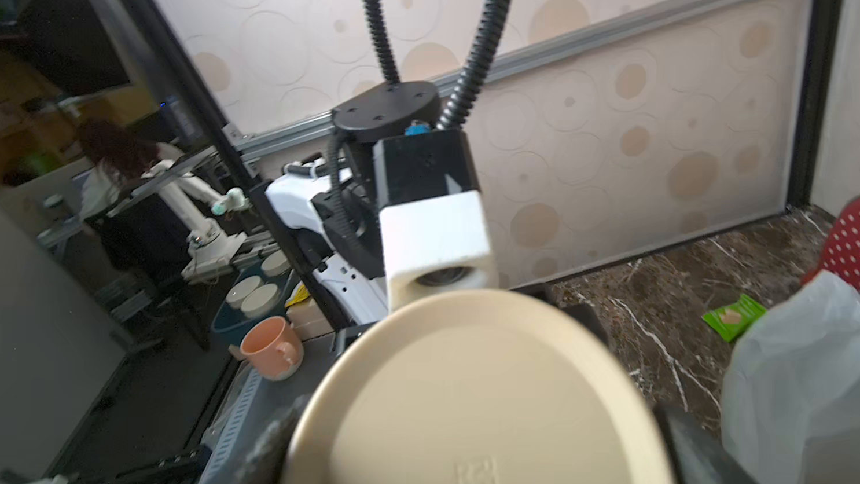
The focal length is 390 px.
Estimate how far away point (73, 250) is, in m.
2.256
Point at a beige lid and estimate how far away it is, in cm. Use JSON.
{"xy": [393, 477], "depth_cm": 7.8}
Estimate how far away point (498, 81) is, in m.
0.670
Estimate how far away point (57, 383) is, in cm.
195.3
